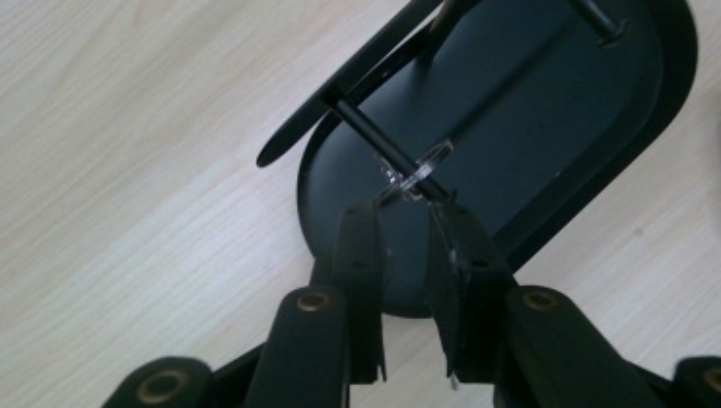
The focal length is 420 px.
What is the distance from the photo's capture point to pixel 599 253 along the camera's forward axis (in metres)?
0.292

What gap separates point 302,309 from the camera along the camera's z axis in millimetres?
71

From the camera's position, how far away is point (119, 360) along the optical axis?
0.279m

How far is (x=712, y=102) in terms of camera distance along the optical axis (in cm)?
30.0

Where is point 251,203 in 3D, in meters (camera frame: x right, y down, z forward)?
(-0.074, -0.001, 0.286)

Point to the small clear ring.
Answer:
[416, 171]

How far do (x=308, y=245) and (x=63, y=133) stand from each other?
0.598 ft

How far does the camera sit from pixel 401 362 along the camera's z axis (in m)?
0.285

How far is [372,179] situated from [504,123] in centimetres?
10.0

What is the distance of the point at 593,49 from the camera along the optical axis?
295 mm

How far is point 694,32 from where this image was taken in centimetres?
27.0

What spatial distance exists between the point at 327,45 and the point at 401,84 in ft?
0.190

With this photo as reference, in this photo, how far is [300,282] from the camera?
28.4 centimetres

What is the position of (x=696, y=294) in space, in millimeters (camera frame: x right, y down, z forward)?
(238, 64, 294)

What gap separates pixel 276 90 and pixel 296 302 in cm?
24.1
